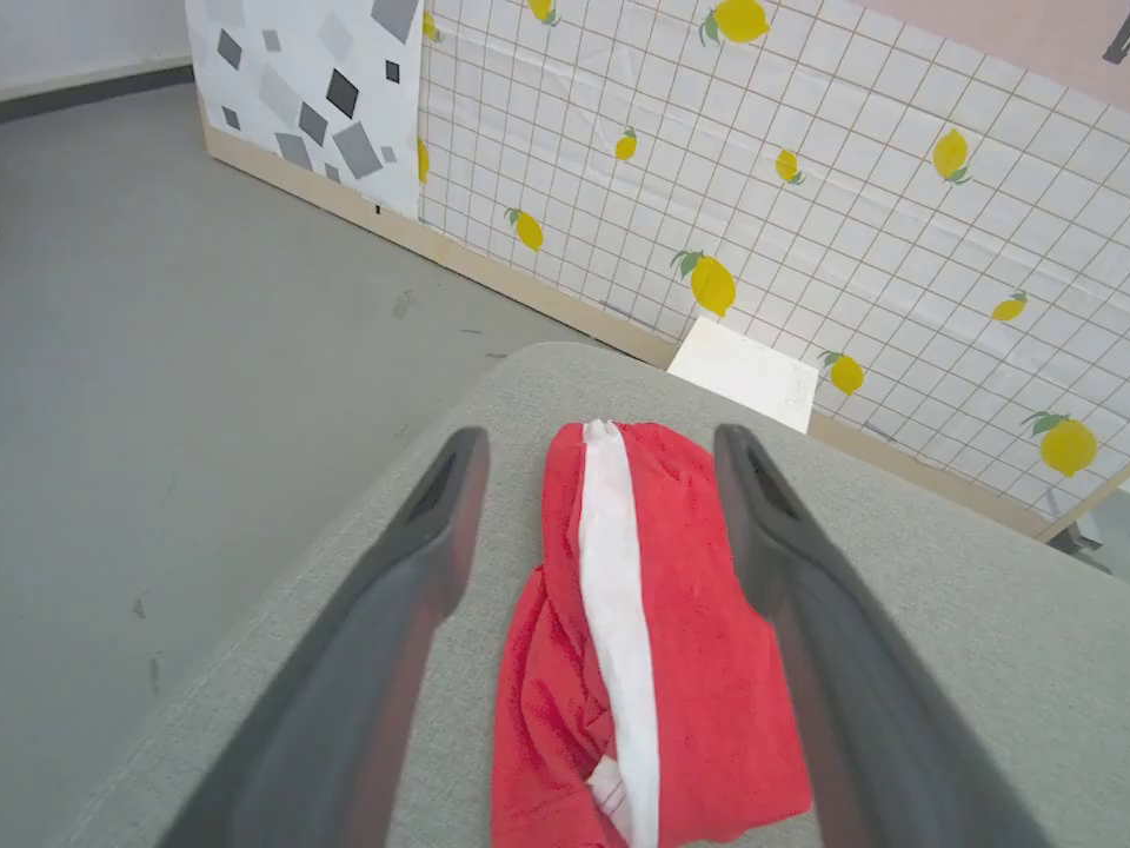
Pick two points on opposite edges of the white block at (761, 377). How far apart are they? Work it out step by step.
Physical size ≈ 21.7 cm
Opposite edges: (683, 342), (813, 401)
Size in the image = √((813 - 683)² + (401 - 342)²) = 143 px
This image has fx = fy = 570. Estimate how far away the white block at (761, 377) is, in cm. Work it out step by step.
Depth = focal length · physical size / size in the image = 570 · 21.7 / 143 = 86.5 cm
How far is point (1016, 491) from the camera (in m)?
0.899
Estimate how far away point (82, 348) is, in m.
0.827
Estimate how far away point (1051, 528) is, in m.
0.905
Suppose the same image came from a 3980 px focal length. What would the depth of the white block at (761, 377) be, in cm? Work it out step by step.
Depth = focal length · physical size / size in the image = 3980 · 21.7 / 143 = 604.0 cm
